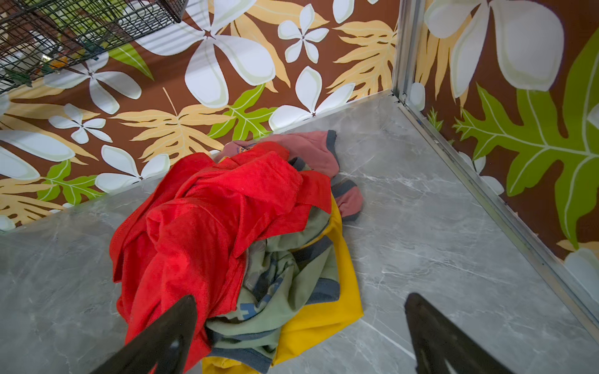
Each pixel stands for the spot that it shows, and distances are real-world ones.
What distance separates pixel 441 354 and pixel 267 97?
50.0cm

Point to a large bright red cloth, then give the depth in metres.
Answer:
(210, 220), 0.204 metres

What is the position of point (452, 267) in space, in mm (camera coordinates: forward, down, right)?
(277, 101, 203)

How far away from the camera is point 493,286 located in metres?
0.256

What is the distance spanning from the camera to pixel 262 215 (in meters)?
0.252

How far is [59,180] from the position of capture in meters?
0.539

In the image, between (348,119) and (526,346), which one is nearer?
(526,346)

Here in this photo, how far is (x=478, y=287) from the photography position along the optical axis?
0.850ft

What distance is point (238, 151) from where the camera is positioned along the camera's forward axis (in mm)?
426

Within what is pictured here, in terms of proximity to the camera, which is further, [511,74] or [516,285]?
[511,74]

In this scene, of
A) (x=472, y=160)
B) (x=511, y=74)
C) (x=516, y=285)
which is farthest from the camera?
(x=472, y=160)

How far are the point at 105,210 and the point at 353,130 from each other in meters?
0.631

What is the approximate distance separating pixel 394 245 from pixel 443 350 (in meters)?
0.261

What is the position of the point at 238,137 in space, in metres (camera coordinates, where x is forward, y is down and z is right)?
(0.552, -0.119, -0.158)

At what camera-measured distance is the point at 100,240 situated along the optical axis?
1.550 feet

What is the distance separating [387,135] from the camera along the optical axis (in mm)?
428

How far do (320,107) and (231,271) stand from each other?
43.6 cm

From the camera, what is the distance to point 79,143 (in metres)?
0.480
